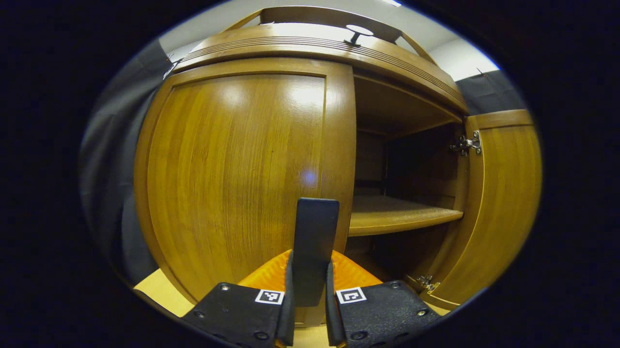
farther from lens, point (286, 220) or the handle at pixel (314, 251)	Point (286, 220).
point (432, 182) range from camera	28.0 cm.
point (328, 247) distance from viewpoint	10.9 cm.
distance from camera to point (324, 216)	11.0 cm.
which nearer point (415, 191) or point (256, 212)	Point (256, 212).
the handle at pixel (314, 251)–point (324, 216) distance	3.4 cm.
